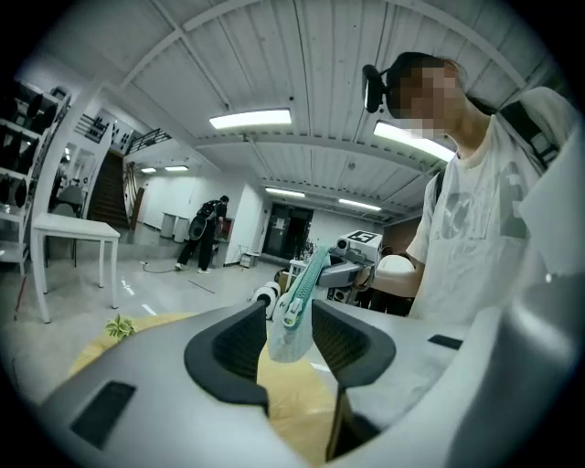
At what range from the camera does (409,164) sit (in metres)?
1.863

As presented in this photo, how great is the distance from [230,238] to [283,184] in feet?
7.701

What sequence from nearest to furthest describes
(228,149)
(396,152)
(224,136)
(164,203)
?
(396,152) < (224,136) < (228,149) < (164,203)

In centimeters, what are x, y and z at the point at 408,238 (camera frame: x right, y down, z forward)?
(377.8, 13.2, 365.8)

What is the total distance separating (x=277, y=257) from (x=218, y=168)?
140.38 inches

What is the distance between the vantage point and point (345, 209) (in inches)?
188.26

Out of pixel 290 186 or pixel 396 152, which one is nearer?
pixel 396 152

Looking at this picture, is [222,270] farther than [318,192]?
No

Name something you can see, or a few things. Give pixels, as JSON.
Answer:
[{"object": "hall", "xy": [202, 229]}]

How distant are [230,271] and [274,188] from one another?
2712mm

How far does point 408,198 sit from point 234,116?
4414 millimetres

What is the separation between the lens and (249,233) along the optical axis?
445.4 centimetres

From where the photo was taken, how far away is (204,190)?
3.696 m

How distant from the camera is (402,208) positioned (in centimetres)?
368.1

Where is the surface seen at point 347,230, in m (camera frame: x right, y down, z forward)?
(2.122, -0.120, 4.902)

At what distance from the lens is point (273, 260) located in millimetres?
5126

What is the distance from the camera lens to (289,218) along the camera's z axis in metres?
5.106

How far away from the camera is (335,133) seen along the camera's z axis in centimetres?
193.1
